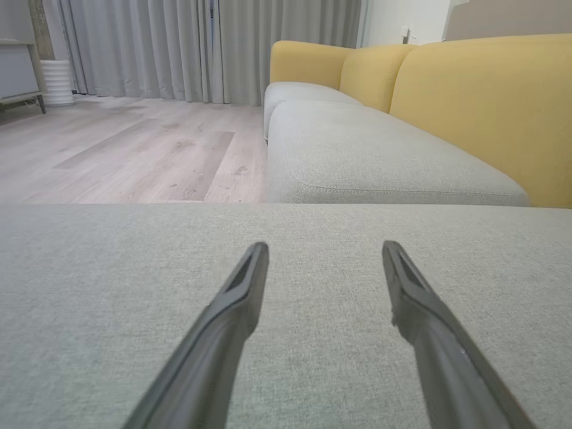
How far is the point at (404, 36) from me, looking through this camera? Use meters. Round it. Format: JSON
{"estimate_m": 2.0}
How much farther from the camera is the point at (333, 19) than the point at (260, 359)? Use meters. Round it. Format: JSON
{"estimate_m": 2.9}
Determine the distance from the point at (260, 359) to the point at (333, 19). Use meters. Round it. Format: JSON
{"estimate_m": 3.6}
